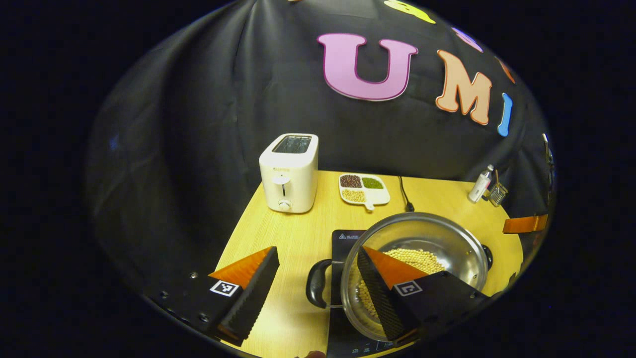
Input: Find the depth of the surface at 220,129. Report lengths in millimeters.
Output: Roughly 443 millimeters.
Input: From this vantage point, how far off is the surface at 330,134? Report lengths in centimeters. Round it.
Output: Maybe 50 centimeters.
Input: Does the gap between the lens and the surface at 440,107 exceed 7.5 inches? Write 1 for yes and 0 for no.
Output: 1
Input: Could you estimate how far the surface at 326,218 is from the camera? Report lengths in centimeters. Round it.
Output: 38 centimeters, roughly.
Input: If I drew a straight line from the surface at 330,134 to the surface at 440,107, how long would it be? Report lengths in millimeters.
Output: ~418 millimeters
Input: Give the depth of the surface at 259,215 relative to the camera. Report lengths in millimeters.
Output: 375 millimeters.
